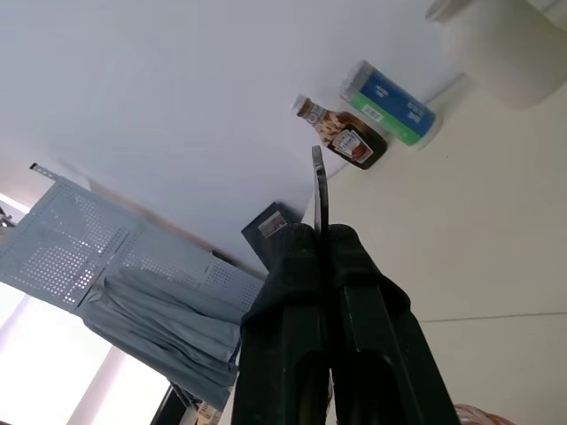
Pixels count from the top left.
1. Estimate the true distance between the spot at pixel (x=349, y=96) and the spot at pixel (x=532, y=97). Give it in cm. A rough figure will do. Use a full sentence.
The direct distance between the spot at pixel (x=349, y=96) and the spot at pixel (x=532, y=97) works out to 22cm.
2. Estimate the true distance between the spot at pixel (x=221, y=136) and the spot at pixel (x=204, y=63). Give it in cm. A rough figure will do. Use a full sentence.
The direct distance between the spot at pixel (x=221, y=136) and the spot at pixel (x=204, y=63) works out to 20cm.
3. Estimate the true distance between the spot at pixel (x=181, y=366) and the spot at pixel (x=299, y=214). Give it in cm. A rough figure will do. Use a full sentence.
The direct distance between the spot at pixel (x=181, y=366) and the spot at pixel (x=299, y=214) works out to 77cm.
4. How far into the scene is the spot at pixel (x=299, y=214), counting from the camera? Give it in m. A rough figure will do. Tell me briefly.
The spot at pixel (x=299, y=214) sits 1.03m from the camera.
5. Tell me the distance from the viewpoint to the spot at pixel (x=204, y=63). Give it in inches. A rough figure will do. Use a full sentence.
Seen from the camera, the spot at pixel (x=204, y=63) lies at a depth of 28in.
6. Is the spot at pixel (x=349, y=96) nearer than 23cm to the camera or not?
no
